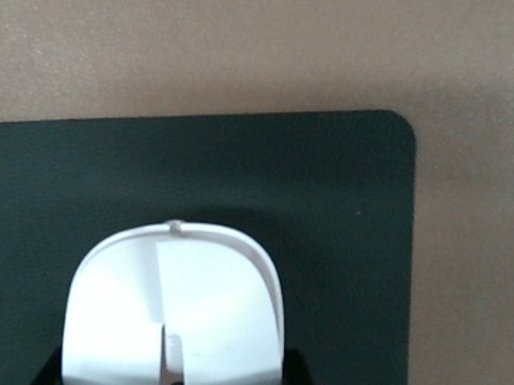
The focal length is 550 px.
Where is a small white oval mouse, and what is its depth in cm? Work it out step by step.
Pixel: (173, 333)
Endpoints: (63, 371), (280, 371)
Apparent size = 280 − 63 = 217 px
Physical size ≈ 5.3 cm
Distance = focal length × physical size / apparent size = 550 × 5.3 / 217 = 13.4 cm
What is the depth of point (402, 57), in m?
0.171
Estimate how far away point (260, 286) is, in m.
0.134
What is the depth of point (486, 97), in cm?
17.3
